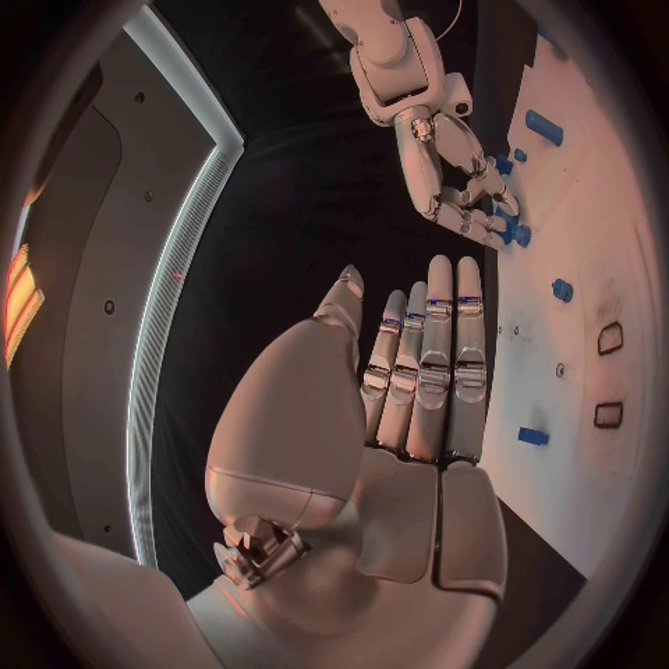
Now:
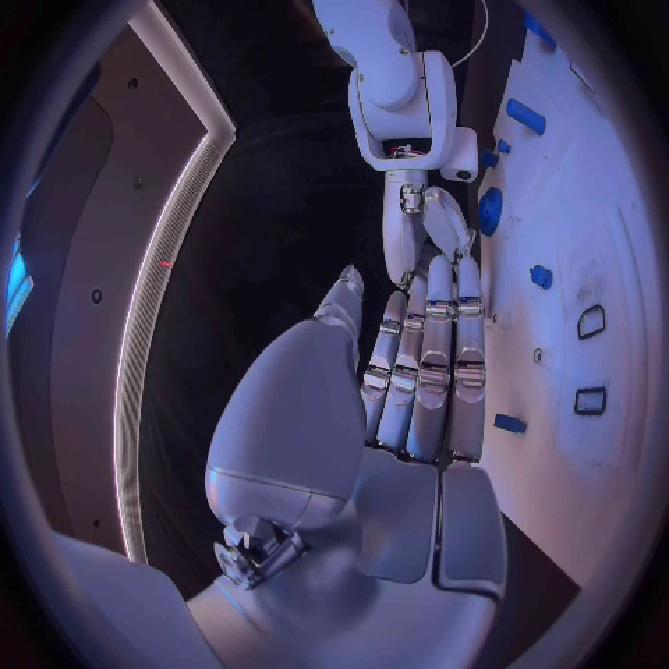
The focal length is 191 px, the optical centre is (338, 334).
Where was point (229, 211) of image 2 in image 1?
[239, 222]
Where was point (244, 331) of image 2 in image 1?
[257, 342]
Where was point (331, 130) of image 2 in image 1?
[339, 138]
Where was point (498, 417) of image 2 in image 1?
[522, 430]
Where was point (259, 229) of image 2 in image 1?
[271, 240]
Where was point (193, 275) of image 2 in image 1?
[204, 286]
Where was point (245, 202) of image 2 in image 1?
[256, 213]
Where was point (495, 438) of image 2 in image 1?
[518, 450]
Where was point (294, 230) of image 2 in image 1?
[306, 240]
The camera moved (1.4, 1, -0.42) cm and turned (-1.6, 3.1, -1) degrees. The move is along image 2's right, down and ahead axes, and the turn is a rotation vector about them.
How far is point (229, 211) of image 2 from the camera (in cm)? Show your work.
In image 1: (239, 222)
Lens distortion: too large to triangulate
Depth ≈ 82.0 cm
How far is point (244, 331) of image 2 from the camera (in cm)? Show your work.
In image 1: (257, 342)
Lens distortion: too large to triangulate
Depth ≈ 69.9 cm
